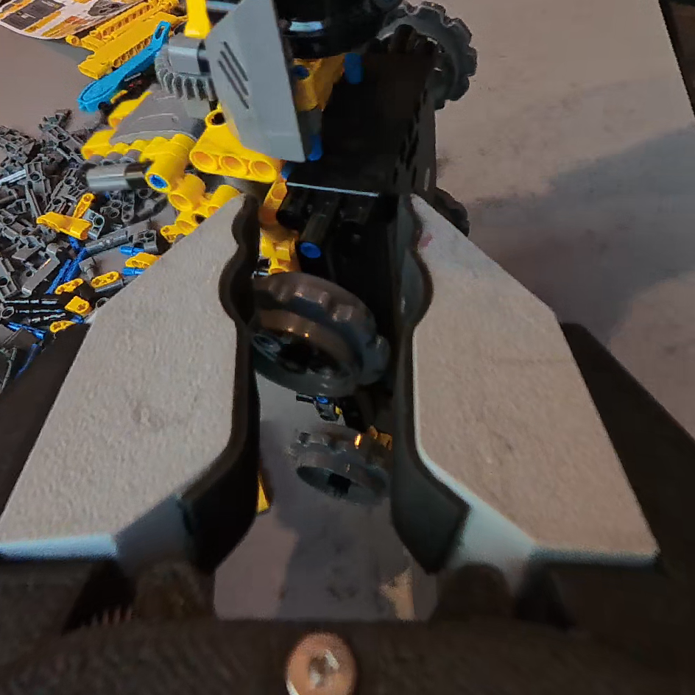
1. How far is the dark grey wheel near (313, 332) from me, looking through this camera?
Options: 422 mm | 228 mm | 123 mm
123 mm
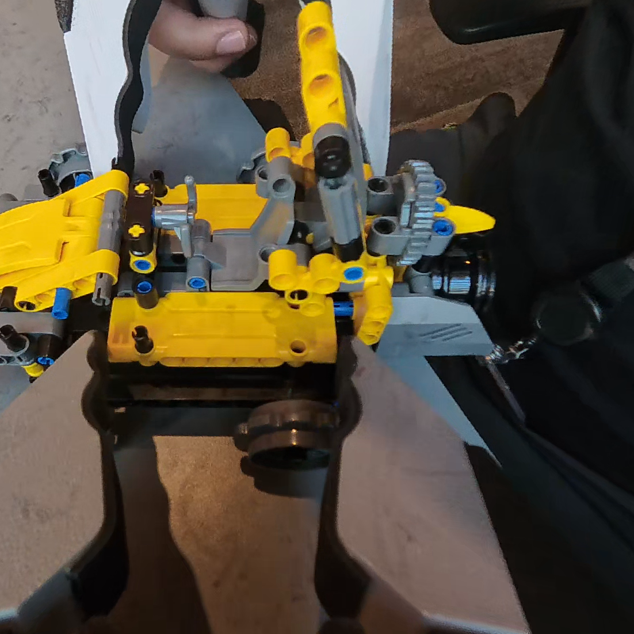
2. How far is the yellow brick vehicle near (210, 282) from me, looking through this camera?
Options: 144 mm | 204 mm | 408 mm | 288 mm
144 mm
